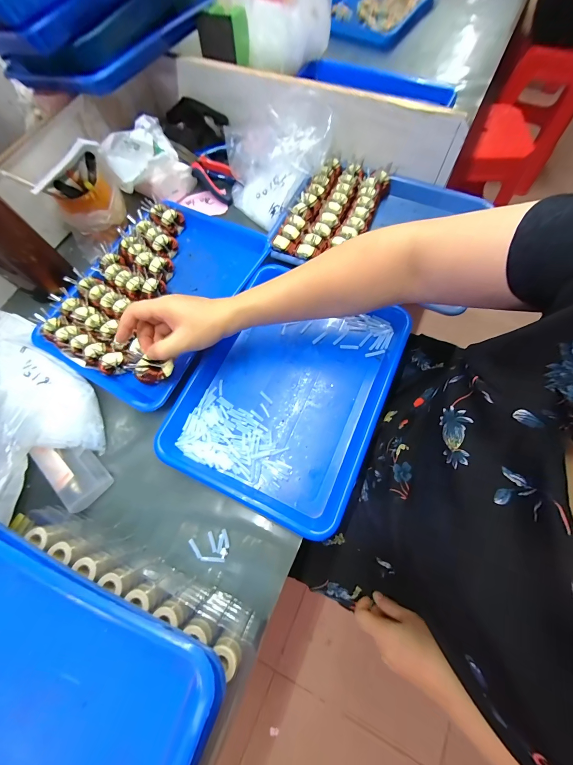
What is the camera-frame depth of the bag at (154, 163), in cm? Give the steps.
Edges: (135, 121), (185, 196)
Actual span parallel to the image plane ~ 16.1 cm
Span in the image = sqrt((185 - 135)**2 + (196 - 121)**2) = 90 px
Focal length ~ 280 px
Distance from the camera = focal length * actual span / span in the image = 280 * 16.1 / 90 = 50.1 cm
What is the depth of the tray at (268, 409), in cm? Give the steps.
Edges: (397, 307), (286, 529)
Actual span parallel to the image plane ~ 33.8 cm
Span in the image = sqrt((397 - 286)**2 + (529 - 307)**2) = 248 px
Distance from the camera = focal length * actual span / span in the image = 280 * 33.8 / 248 = 38.2 cm
